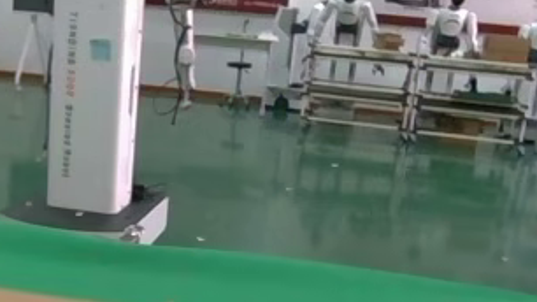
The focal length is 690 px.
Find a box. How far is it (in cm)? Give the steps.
Location: (501, 48)
Opposite edges: (484, 46), (528, 51)
Span in the image = √((528 - 484)² + (51 - 46)²) = 44 px
True span ≈ 35.3 cm
Depth = focal length · true span / span in the image = 690 · 35.3 / 44 = 553.6 cm
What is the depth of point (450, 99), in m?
5.899
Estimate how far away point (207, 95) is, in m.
6.713
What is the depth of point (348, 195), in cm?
422.1
